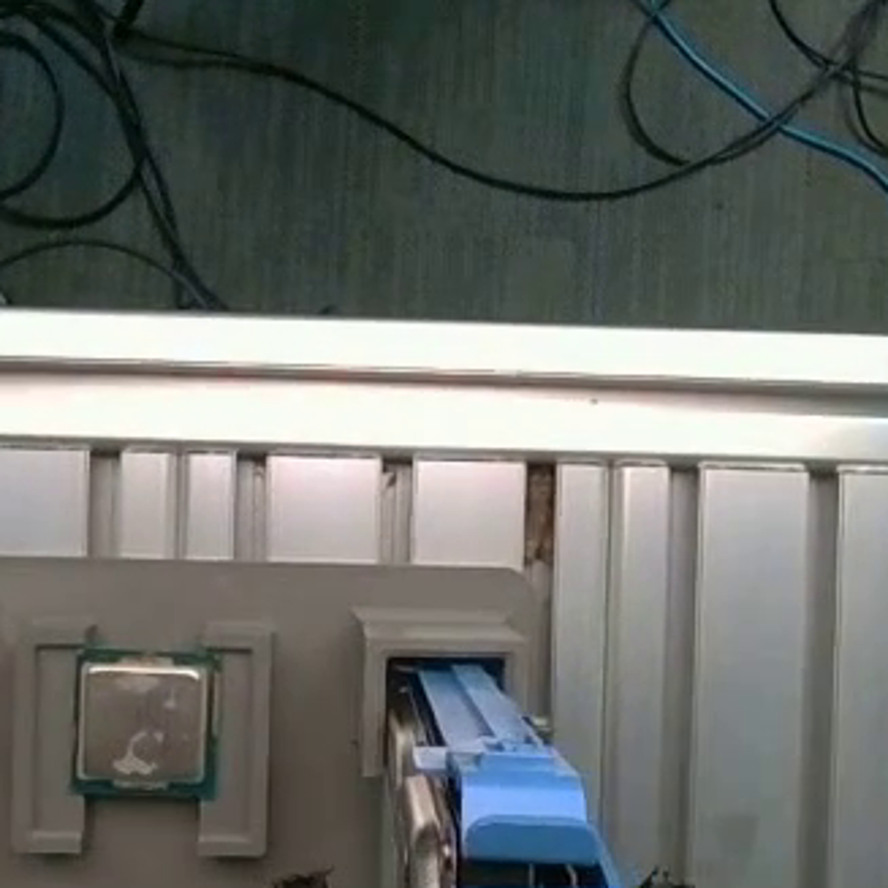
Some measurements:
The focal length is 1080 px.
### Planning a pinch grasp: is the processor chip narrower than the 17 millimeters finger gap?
No

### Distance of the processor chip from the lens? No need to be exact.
272 millimeters

